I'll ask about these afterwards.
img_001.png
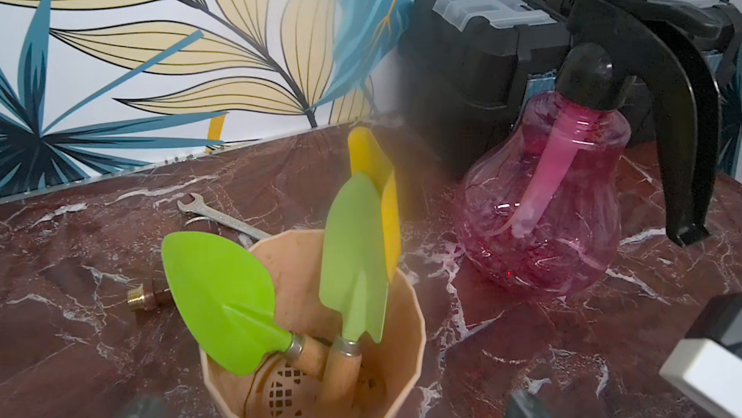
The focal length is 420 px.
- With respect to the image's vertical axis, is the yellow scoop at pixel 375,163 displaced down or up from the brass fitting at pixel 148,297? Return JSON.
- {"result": "up"}
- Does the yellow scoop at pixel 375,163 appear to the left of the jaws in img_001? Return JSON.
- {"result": false}
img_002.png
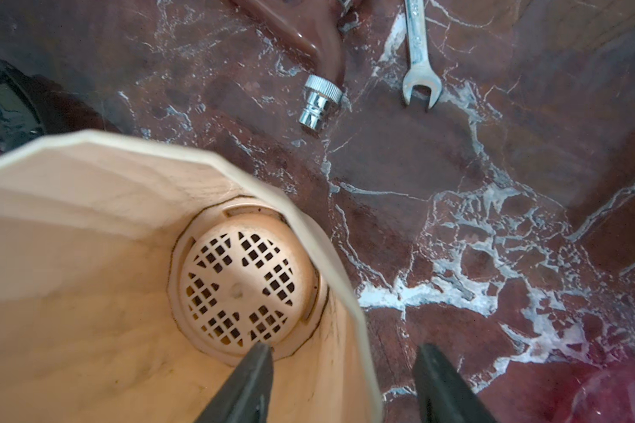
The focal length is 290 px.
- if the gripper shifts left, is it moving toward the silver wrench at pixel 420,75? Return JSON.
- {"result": false}
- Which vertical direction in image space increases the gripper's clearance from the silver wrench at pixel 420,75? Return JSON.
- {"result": "down"}
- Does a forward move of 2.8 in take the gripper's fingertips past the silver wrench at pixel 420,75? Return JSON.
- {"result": false}
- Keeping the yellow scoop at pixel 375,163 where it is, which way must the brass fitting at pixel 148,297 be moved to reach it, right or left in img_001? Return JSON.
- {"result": "right"}
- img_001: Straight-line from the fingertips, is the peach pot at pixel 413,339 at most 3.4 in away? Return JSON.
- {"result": false}
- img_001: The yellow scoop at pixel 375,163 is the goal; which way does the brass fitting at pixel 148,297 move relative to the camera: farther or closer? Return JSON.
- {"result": "closer"}
